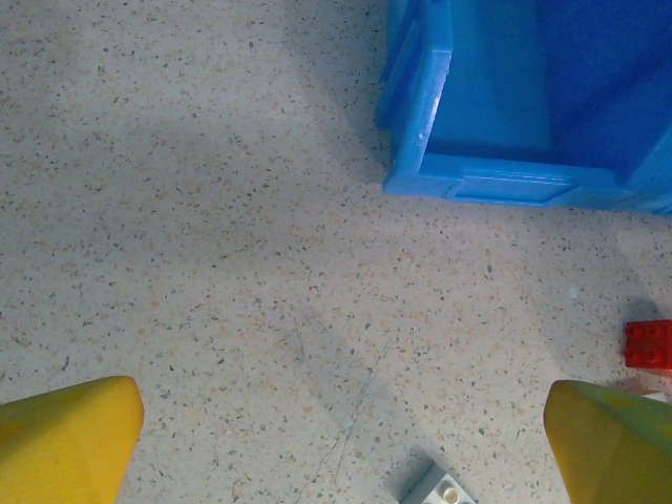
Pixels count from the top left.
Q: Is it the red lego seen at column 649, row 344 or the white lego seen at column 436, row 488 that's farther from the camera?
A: red lego
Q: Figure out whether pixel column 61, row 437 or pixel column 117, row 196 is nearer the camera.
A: pixel column 61, row 437
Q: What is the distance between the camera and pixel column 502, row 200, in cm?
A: 25.7
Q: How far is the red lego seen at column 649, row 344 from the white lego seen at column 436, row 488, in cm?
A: 16.9
